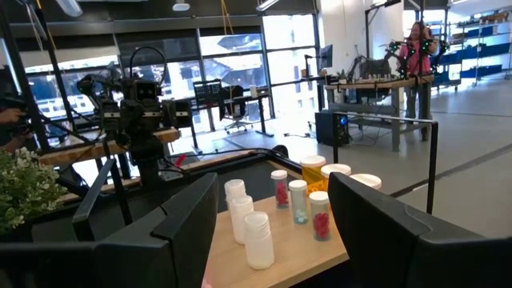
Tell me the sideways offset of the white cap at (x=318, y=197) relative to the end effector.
right by 8 centimeters
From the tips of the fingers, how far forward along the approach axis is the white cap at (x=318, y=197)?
21 centimeters
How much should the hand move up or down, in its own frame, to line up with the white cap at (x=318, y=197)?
down by 14 centimeters
